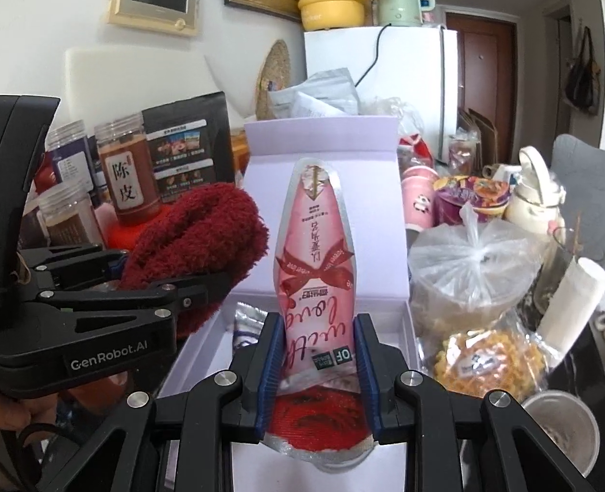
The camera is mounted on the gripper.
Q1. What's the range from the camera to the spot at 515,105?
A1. 256.4 cm

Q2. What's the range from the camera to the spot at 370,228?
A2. 34.3 cm

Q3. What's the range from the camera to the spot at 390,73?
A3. 78.9 cm

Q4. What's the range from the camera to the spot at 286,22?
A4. 84.1 cm

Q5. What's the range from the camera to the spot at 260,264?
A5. 34.2 cm

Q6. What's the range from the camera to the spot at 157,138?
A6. 34.1 cm

